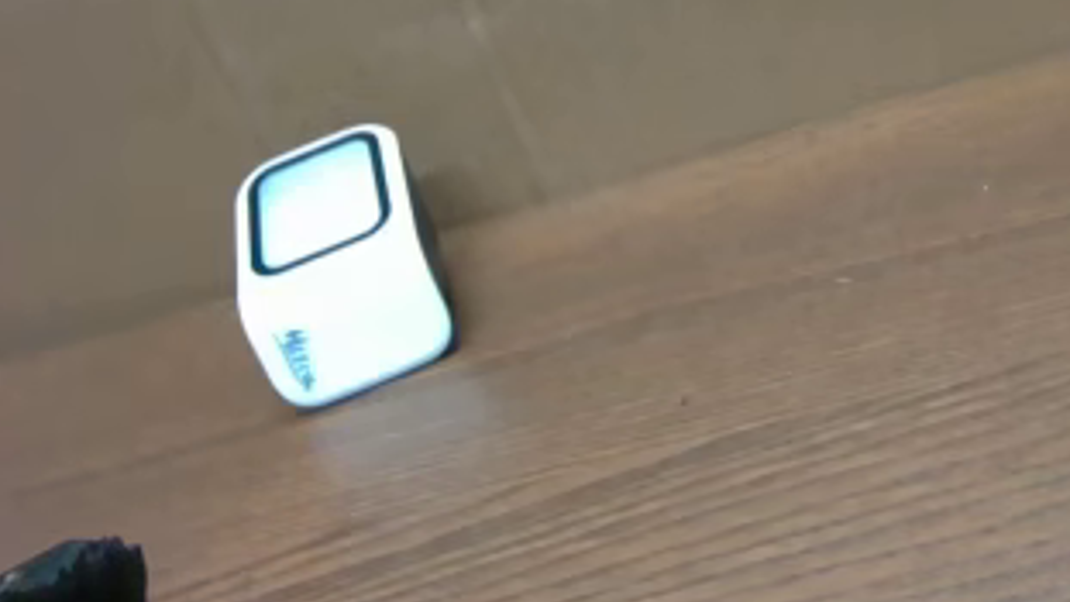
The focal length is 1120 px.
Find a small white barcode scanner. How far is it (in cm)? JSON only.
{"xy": [342, 270], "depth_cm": 52.0}
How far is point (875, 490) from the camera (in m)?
0.366
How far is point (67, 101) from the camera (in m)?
0.666
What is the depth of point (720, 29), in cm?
61.8
